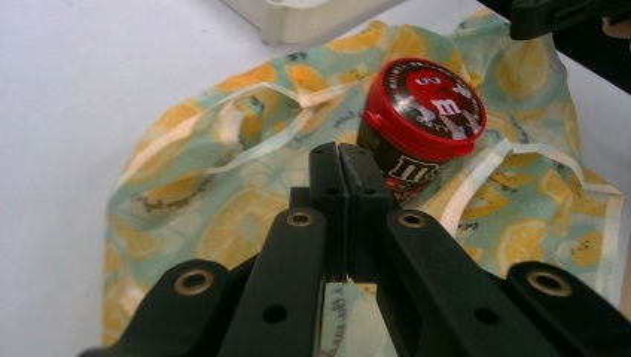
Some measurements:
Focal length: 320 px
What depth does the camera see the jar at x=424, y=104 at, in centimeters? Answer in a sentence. The jar at x=424, y=104 lies at roughly 16.6 centimeters from the camera.
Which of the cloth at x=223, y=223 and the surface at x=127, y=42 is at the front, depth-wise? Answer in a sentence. For the cloth at x=223, y=223 versus the surface at x=127, y=42, closer to the camera is the cloth at x=223, y=223.
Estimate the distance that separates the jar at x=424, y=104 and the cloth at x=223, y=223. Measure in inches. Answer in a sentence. Measured in 3D, the distance from the jar at x=424, y=104 to the cloth at x=223, y=223 is 4.5 inches.
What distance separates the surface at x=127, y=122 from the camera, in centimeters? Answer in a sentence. The distance from the camera to the surface at x=127, y=122 is 20.7 centimeters.
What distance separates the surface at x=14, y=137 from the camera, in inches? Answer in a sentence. The distance between the lens and the surface at x=14, y=137 is 7.2 inches.
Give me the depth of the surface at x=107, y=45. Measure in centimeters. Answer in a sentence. The distance between the lens and the surface at x=107, y=45 is 23.9 centimeters.
